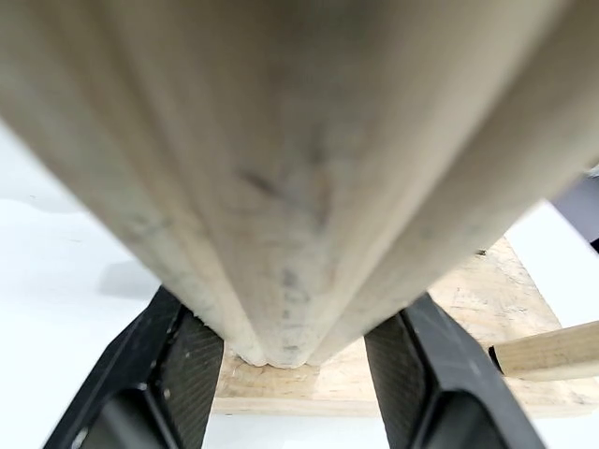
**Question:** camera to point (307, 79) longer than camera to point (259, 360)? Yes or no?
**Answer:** No

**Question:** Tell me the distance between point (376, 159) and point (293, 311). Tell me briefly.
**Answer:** 3.7 centimetres

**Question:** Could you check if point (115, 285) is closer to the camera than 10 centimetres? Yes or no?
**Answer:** No

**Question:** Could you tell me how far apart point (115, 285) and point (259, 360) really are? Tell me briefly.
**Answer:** The distance is about 10.3 centimetres.

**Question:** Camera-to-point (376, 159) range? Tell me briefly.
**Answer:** The depth is 3.7 centimetres.

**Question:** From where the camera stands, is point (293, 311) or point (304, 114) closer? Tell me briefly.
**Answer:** Point (304, 114) is in front.

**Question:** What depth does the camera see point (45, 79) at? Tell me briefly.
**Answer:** It's roughly 3.2 centimetres from the lens.

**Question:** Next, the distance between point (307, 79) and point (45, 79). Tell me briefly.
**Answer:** approx 3.0 centimetres

